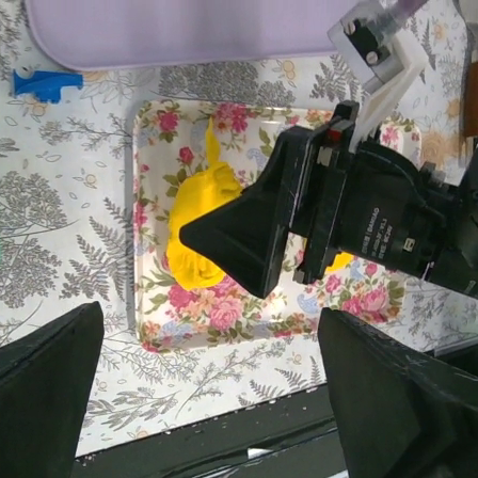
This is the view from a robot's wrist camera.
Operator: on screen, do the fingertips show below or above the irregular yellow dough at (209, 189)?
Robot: The fingertips appear below the irregular yellow dough at (209, 189) in the photo.
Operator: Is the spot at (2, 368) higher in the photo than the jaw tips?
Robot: No.
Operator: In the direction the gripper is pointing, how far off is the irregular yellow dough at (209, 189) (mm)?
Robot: It's 199 mm.
